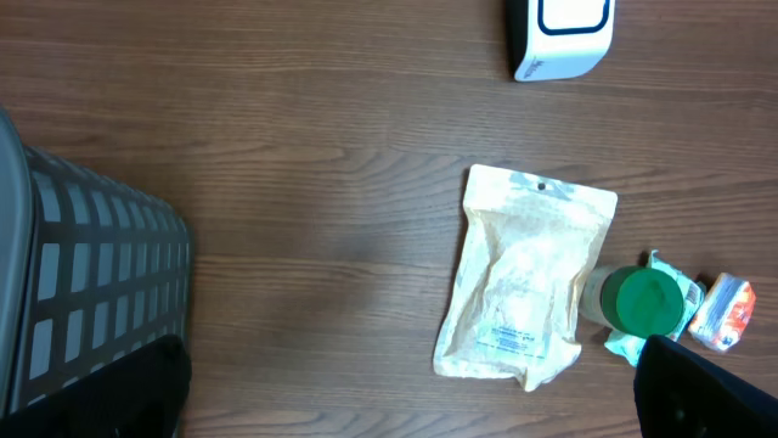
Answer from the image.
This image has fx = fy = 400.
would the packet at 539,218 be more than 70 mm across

yep

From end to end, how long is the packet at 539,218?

217 mm

